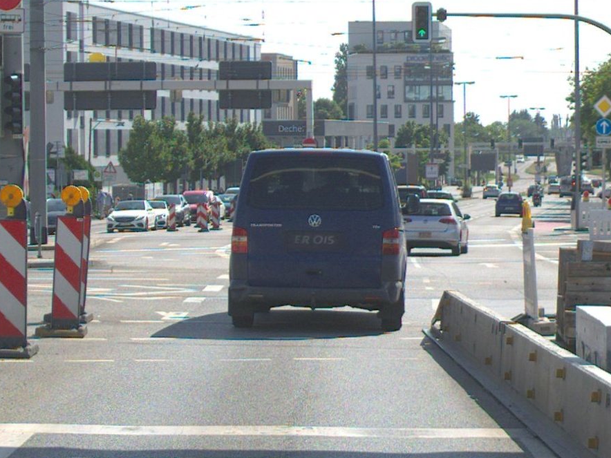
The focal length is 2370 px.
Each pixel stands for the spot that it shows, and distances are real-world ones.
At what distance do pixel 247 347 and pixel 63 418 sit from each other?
23.0 ft

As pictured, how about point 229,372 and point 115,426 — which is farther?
point 229,372

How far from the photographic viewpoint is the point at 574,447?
1371cm

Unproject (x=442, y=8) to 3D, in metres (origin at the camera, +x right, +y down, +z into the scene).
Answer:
(3.56, -5.71, 61.80)

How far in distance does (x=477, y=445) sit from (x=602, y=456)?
1.55 meters

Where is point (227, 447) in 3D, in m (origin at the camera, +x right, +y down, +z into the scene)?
(-0.45, 1.26, 13.74)

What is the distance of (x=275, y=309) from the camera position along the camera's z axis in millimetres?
25340

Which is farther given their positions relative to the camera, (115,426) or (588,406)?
(115,426)

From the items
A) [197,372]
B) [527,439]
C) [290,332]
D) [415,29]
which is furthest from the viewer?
[415,29]

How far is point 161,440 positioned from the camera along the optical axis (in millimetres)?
14153

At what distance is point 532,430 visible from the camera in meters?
14.8

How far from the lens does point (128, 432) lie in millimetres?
14530

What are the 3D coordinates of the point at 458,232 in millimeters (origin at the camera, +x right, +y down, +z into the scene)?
(3896, 94, 60243)

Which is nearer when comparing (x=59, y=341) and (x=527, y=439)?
(x=527, y=439)

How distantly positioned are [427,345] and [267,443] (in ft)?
29.9

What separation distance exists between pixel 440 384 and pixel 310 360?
7.76 feet

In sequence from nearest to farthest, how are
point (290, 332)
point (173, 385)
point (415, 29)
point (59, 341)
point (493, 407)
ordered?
point (493, 407) < point (173, 385) < point (59, 341) < point (290, 332) < point (415, 29)

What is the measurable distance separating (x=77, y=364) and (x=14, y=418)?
456cm

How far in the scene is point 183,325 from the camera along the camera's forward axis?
998 inches

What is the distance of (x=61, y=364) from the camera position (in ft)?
64.9

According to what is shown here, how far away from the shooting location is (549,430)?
48.5ft

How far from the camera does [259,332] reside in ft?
80.3

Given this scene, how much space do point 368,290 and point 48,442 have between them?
35.0 feet
